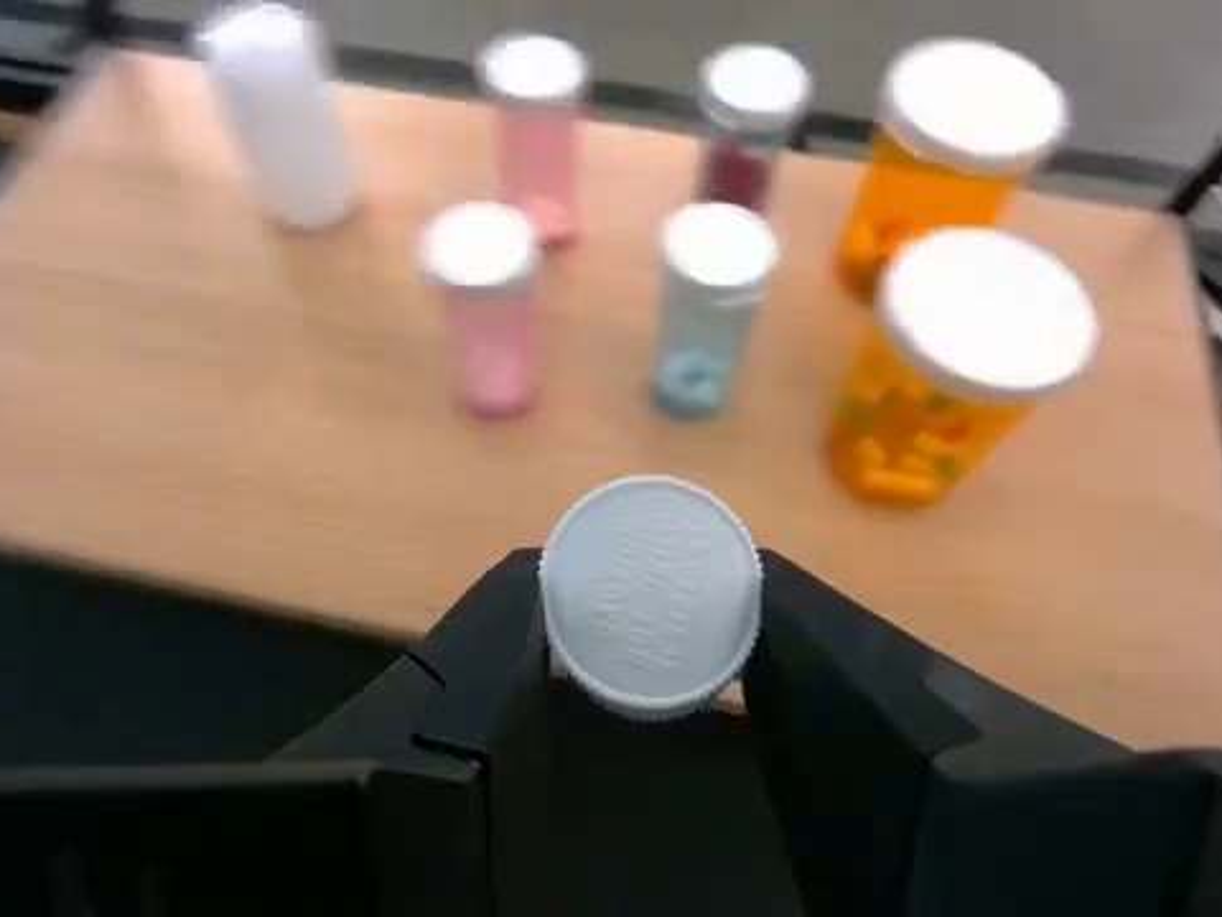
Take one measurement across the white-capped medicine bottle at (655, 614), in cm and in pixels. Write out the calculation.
Actual size ≈ 2.8 cm
Edge pixels: (638, 478), (668, 718)
Size in pixels = √((668 - 638)² + (718 - 478)²) = 242 px
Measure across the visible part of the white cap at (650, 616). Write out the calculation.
Actual size ≈ 2.8 cm
Edge pixels: (650, 477), (650, 722)
Size in pixels = 722 - 477 = 245 px
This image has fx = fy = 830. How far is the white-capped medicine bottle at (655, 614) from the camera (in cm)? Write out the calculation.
Distance from the camera = focal length · actual size / size in pixels = 830 · 2.8 / 242 = 9.6 cm
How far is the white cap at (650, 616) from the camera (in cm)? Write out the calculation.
Distance from the camera = focal length · actual size / size in pixels = 830 · 2.8 / 245 = 9.5 cm
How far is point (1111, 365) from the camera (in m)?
0.252
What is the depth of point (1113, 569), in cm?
22.0
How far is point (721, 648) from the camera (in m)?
0.097
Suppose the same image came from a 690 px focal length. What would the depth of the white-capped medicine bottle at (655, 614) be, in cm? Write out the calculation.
Distance from the camera = focal length · actual size / size in pixels = 690 · 2.8 / 242 = 8.0 cm
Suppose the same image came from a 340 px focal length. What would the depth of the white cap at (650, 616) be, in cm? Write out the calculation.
Distance from the camera = focal length · actual size / size in pixels = 340 · 2.8 / 245 = 3.9 cm
